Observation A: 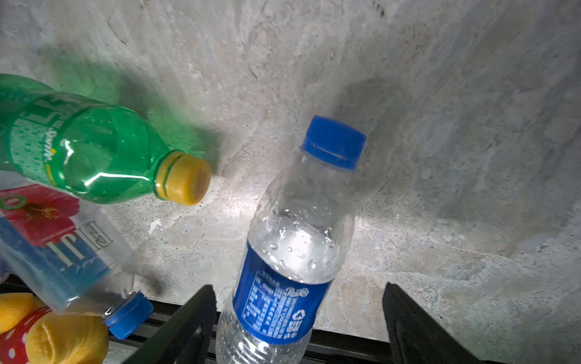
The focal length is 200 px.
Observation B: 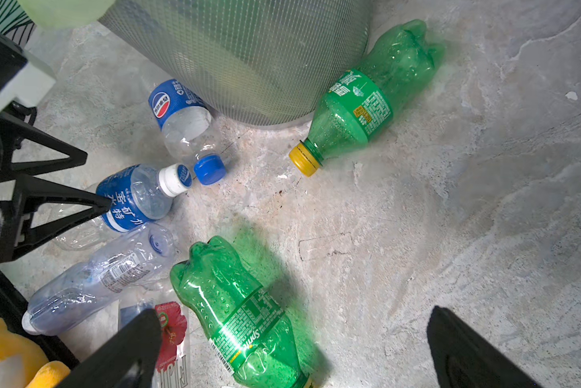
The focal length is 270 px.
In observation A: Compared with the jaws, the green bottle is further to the left in the image.
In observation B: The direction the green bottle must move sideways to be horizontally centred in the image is left.
